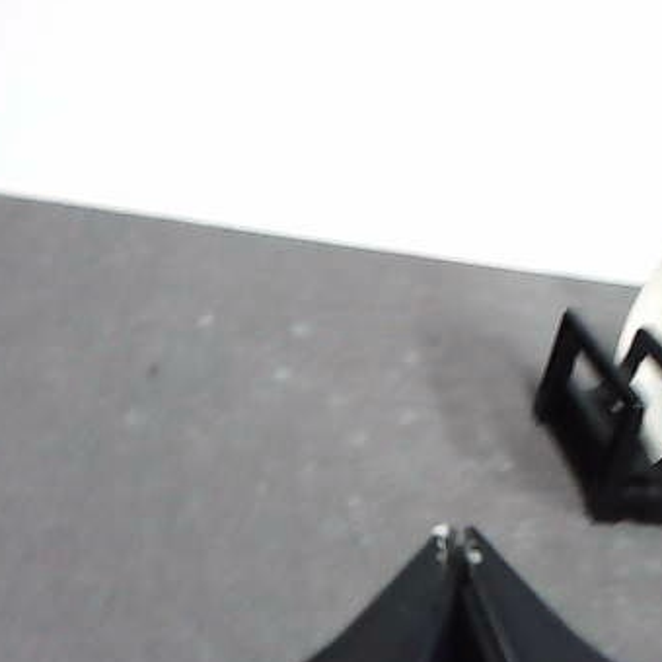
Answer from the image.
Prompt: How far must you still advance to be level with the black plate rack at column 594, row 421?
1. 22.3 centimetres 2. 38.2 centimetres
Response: 2.

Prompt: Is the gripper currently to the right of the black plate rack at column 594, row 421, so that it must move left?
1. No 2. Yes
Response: 1.

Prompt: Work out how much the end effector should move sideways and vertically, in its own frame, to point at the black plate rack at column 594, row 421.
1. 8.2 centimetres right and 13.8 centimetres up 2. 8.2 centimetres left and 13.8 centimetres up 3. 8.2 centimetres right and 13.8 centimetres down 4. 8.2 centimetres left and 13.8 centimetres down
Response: 3.

